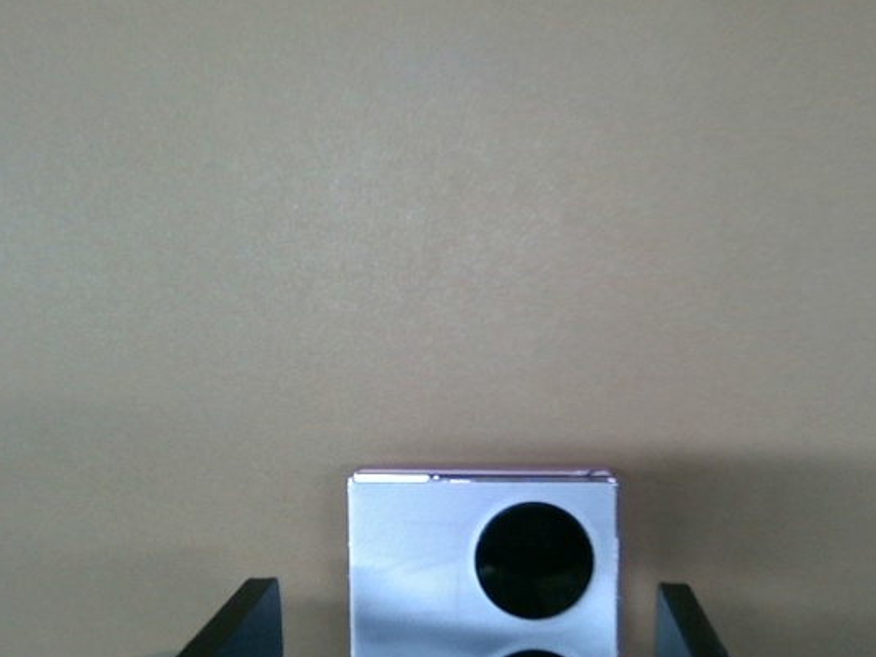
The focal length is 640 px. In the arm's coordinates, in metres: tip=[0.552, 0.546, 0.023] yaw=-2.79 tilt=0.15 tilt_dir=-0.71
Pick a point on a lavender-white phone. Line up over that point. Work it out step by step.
Lavender-white phone: pixel (417, 611)
Where the gripper would land: (479, 586)
Offset right in the picture ≈ -0.016 m
Offset up in the picture ≈ -0.007 m
Picture right, in the arm's axes = (cos(yaw), sin(yaw)) = (cos(-2.79), sin(-2.79)) = (-0.939, -0.344)
Picture up, in the arm's axes = (-sin(yaw), cos(yaw)) = (0.344, -0.939)
Move = offset right × picture right + offset up × picture up = -0.016 × (-0.939, -0.344) + (-0.007) × (0.344, -0.939) = (0.013, 0.012) m
New position = tip + move = (0.552, 0.546) + (0.013, 0.012) = (0.565, 0.558) m
Distance to move = √(0.013² + 0.012²) = 0.018 m
Already lined up (within 0.02 m)? 0.018 < 0.02, so yes
